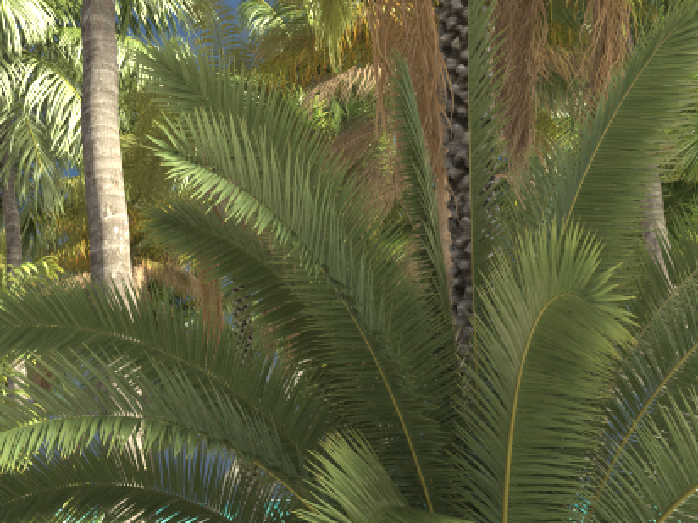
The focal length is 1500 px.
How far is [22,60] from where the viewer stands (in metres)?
31.9

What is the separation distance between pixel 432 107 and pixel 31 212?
25373 mm

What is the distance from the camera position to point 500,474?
5.83 m

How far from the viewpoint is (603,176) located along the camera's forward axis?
5758 mm

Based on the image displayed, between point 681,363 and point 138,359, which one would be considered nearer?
point 681,363

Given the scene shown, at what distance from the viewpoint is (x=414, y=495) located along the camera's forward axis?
6415mm

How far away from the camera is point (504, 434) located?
571 cm

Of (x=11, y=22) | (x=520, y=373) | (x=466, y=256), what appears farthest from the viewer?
(x=11, y=22)

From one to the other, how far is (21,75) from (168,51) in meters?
24.4

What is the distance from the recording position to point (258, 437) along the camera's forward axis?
19.6ft

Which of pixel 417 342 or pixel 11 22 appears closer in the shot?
pixel 417 342

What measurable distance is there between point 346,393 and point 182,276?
29.6 m

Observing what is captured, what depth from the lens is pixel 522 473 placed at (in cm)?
576

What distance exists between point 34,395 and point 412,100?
2940 millimetres

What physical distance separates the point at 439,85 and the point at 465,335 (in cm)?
1179

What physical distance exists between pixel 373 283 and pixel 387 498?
181 centimetres

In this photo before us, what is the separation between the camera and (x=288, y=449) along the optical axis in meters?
6.48

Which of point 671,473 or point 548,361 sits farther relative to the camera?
point 671,473

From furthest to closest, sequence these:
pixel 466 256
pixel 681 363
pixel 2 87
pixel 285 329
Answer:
pixel 2 87
pixel 466 256
pixel 285 329
pixel 681 363

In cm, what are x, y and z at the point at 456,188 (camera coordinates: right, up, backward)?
(64, 43, -895)

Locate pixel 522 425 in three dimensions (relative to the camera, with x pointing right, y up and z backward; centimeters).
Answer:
(64, -60, -561)

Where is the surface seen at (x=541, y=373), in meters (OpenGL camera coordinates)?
(0.67, -0.39, -5.33)

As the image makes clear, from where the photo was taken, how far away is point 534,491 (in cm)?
625
